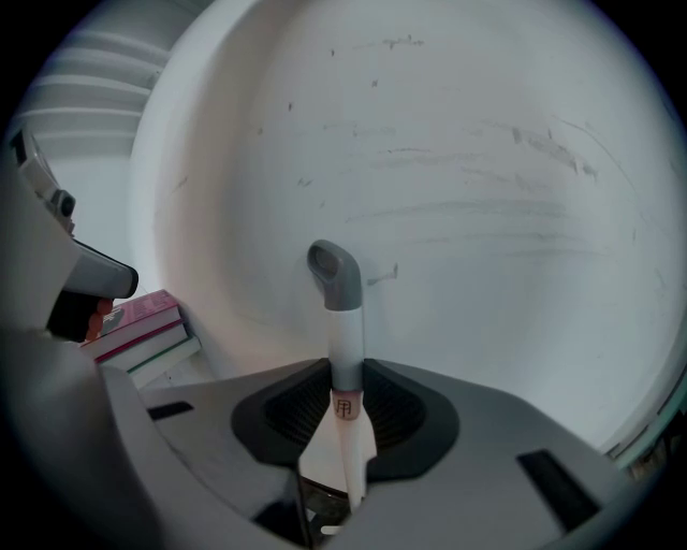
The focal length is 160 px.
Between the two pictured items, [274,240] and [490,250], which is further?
[274,240]

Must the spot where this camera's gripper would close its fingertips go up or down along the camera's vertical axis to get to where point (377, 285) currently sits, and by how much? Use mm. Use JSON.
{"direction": "up", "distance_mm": 48}

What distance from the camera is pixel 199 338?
22.5 cm

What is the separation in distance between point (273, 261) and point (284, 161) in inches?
2.87

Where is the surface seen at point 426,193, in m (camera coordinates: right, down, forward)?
(0.043, -0.044, 0.075)

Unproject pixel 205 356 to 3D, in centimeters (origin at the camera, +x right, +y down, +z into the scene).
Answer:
(-26.8, 15.2, 23.6)

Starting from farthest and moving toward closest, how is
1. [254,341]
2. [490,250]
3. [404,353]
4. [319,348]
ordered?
[254,341] → [319,348] → [404,353] → [490,250]

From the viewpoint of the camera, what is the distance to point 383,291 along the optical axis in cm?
9.5

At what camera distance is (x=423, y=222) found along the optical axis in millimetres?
79

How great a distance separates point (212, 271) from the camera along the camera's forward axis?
0.501 ft

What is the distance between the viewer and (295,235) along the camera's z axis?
10.6 cm

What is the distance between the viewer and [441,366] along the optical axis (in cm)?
9.4

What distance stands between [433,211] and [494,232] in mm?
36

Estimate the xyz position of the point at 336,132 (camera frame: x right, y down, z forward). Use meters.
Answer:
(-0.005, -0.088, 0.080)

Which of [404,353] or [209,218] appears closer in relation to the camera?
[404,353]

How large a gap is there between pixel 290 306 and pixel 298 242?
0.051 m

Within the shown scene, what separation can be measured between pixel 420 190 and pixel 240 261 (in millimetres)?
147

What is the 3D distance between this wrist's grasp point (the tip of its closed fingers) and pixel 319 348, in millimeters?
23

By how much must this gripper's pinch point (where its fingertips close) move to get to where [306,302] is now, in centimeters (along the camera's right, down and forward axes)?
(-2.1, -3.4, 1.0)

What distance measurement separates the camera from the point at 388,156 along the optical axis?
0.075m

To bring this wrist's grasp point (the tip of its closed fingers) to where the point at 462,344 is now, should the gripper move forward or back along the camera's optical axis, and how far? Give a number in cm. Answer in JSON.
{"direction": "back", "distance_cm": 2.0}

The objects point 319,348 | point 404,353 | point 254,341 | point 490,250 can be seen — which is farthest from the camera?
point 254,341

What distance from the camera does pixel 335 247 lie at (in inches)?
4.08

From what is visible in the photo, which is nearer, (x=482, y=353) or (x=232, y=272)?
(x=482, y=353)

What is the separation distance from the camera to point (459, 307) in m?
0.082

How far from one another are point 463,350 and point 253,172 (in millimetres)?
198
